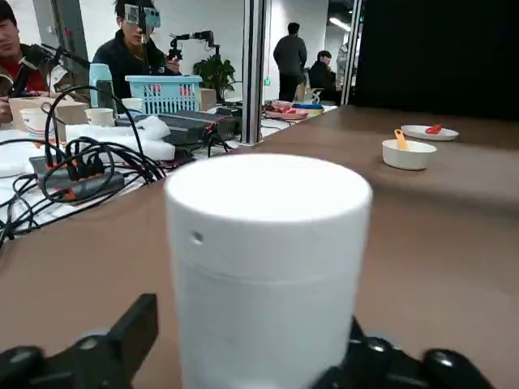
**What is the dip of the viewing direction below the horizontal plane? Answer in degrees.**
23°.

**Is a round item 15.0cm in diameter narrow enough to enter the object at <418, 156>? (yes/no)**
No.

